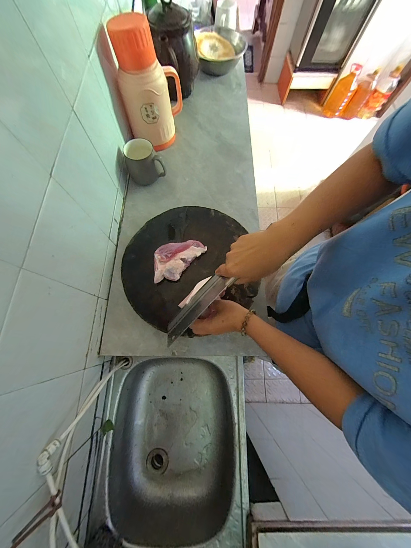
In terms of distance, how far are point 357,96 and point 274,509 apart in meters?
2.675

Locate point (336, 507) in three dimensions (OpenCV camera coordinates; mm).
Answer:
(302, 539, 438)

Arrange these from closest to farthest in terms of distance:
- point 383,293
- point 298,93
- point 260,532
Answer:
point 383,293 < point 260,532 < point 298,93

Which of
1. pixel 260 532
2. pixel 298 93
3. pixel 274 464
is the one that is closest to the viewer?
pixel 260 532

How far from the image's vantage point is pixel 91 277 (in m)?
0.409

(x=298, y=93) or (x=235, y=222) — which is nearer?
(x=235, y=222)

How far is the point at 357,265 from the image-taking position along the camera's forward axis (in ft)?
0.796

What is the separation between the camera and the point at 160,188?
0.582m

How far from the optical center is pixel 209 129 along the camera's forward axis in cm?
66.4

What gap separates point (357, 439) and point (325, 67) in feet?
7.920

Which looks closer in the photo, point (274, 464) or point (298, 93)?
point (274, 464)

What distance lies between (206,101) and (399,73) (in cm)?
207.5

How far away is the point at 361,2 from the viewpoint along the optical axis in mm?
1292

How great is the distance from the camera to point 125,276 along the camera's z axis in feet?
1.489

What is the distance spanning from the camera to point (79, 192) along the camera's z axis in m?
0.360

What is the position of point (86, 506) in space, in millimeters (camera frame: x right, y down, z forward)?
(-244, 479, 390)

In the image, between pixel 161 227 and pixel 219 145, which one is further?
pixel 219 145

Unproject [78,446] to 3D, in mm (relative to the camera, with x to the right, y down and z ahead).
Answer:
(-258, 351, 385)

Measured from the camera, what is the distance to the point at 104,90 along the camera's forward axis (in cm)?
45.0

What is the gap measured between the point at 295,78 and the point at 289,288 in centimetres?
213.5

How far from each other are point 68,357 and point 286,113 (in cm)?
246.0

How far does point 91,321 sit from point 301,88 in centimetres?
244.3

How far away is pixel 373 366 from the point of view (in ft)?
0.691
